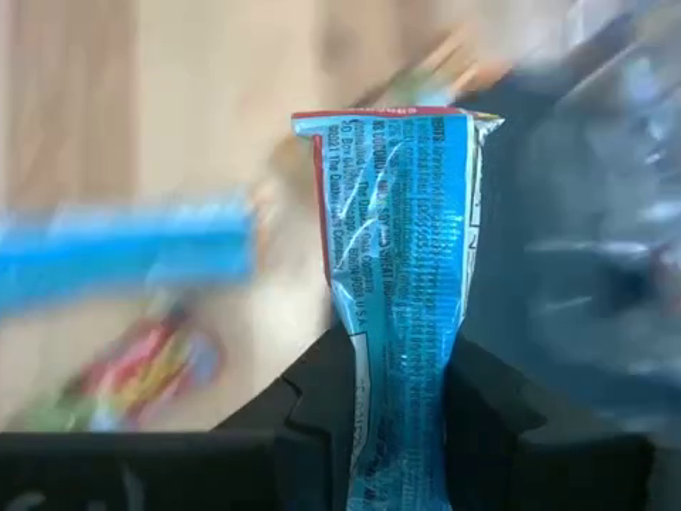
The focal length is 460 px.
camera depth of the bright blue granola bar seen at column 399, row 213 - 9 centimetres
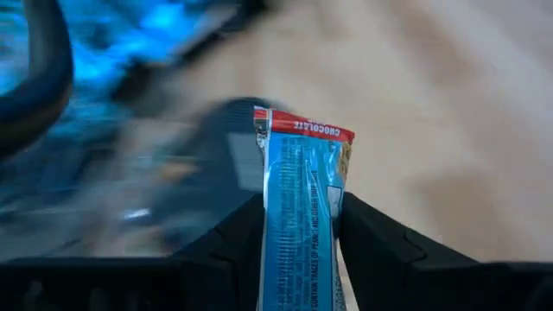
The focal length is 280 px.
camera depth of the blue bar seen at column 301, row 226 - 9 centimetres
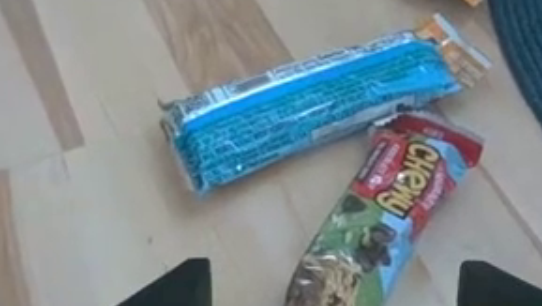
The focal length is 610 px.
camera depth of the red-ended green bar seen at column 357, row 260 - 19 centimetres
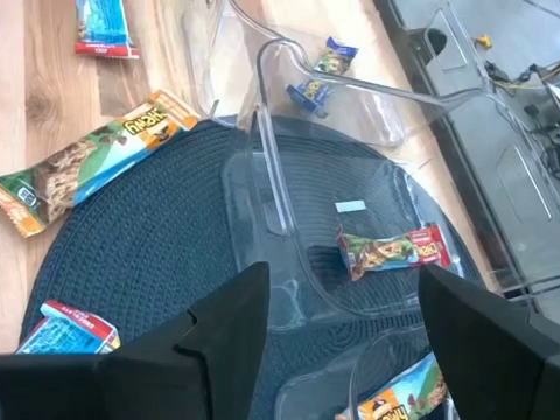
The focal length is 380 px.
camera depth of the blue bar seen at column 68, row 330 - 20 centimetres
